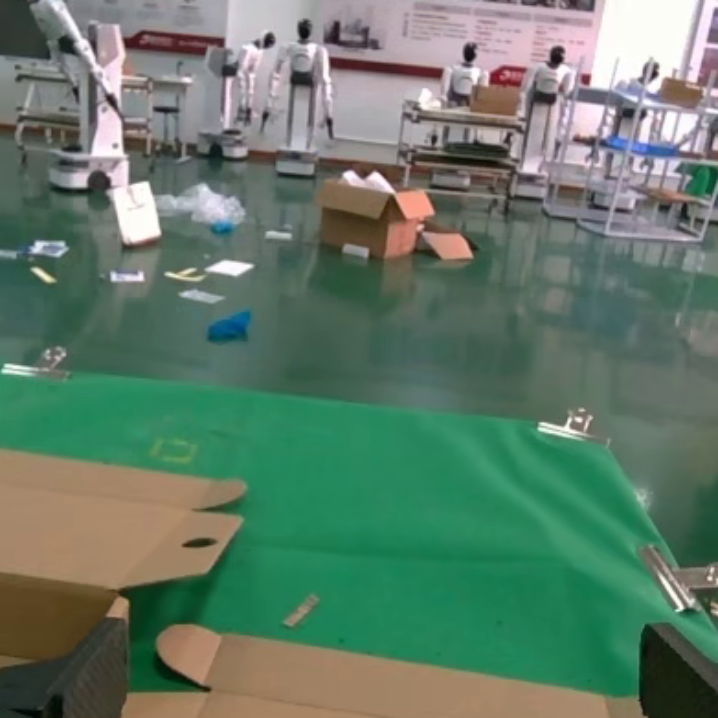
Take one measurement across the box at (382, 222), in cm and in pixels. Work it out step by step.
Real size ≈ 62.7 cm
Edges: (321, 214), (417, 227)
Apparent size = √((417 − 321)² + (227 − 214)²) = 97 px
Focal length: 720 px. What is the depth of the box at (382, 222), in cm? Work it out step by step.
Depth = focal length × real size / apparent size = 720 × 62.7 / 97 = 465.4 cm
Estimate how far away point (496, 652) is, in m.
0.472
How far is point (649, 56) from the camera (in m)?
6.126
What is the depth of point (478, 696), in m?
0.432
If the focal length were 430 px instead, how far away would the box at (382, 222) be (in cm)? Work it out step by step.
Depth = focal length × real size / apparent size = 430 × 62.7 / 97 = 277.9 cm
